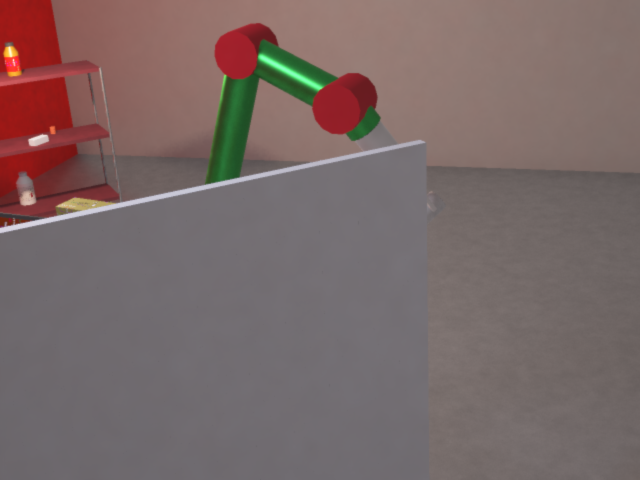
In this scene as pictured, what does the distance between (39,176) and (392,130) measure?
2264 mm

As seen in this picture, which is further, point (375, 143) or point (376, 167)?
point (375, 143)

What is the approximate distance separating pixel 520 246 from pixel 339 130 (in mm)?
2442

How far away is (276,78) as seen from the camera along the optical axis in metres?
1.810

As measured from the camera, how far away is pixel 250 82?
1.889 meters

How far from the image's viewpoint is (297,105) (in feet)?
17.267

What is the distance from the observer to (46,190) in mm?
5159

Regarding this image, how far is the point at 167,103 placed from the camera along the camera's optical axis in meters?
5.510

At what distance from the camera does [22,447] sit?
128.0 cm

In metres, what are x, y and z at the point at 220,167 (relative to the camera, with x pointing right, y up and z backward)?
(-0.232, 0.169, -1.985)

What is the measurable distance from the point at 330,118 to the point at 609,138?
3.494m

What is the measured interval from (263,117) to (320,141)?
39.5 centimetres

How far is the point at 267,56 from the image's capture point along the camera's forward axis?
181.8cm

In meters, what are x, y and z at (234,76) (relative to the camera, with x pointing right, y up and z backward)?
(-0.187, 0.358, -1.860)

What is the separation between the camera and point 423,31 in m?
4.871

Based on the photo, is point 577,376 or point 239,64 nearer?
point 239,64

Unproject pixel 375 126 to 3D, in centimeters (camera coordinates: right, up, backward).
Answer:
(11.5, 23.5, -175.7)

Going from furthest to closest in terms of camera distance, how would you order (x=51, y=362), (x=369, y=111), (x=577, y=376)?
1. (x=577, y=376)
2. (x=369, y=111)
3. (x=51, y=362)

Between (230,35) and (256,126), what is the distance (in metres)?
3.588

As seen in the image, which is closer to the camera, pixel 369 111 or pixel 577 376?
pixel 369 111

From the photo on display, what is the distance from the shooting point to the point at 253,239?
1.347m

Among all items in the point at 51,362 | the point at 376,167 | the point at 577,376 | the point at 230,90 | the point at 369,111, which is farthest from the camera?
the point at 577,376

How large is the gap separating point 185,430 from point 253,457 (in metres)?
0.150
